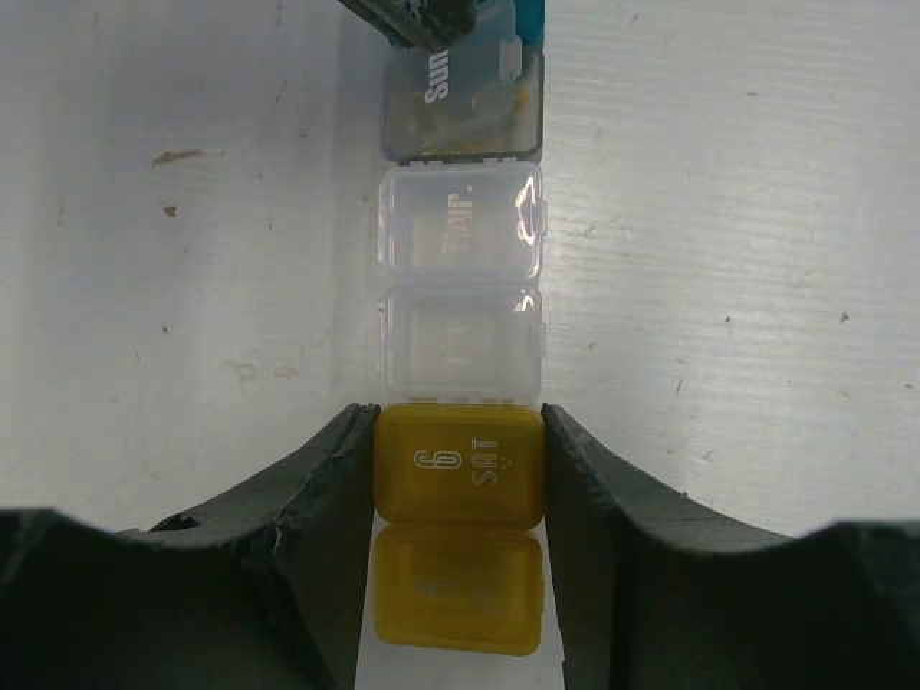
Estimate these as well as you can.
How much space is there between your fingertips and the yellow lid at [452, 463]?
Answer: ~2.0 centimetres
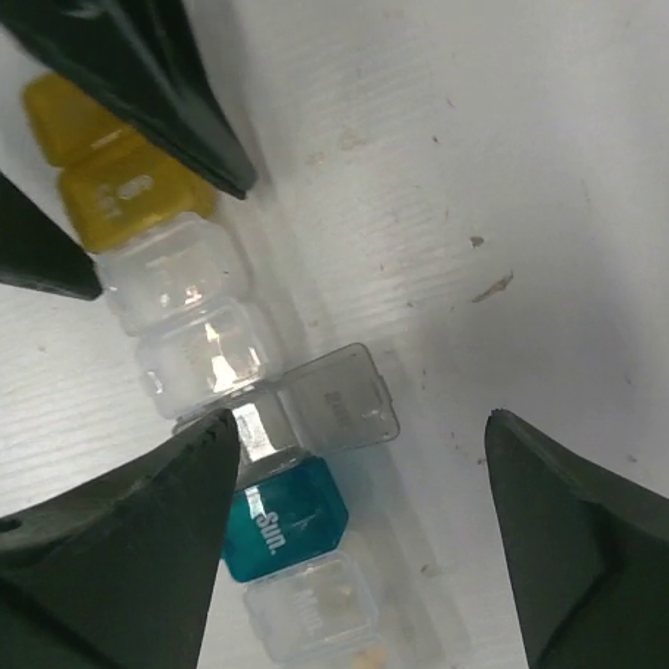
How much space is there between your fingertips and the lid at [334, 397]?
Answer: ~2.6 centimetres
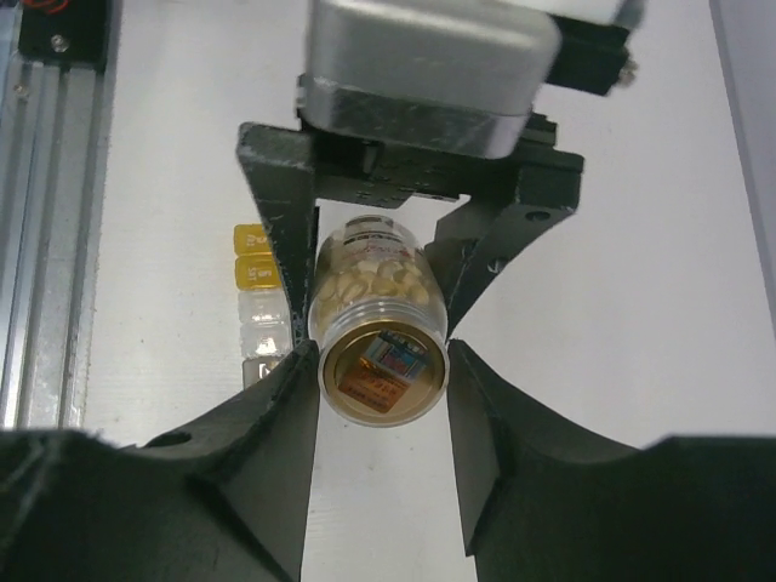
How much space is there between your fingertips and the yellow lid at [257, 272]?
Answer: ~27.8 centimetres
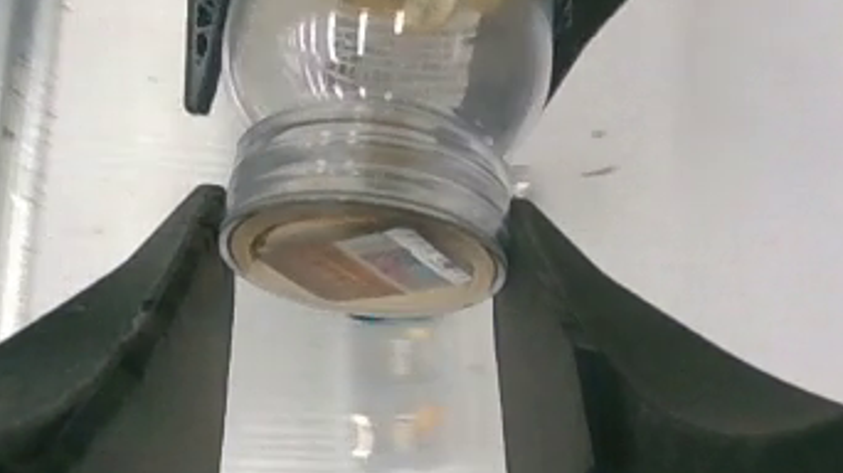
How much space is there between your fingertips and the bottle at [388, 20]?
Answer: ~3.5 centimetres
